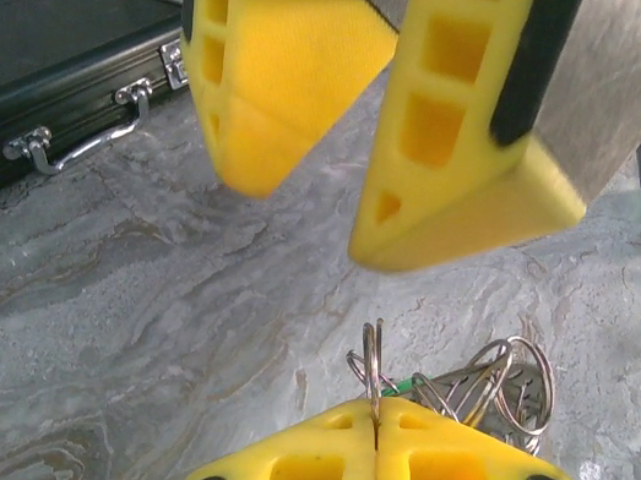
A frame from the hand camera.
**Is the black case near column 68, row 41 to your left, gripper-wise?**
Yes.

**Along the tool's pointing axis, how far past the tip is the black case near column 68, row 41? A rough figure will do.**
35 cm.

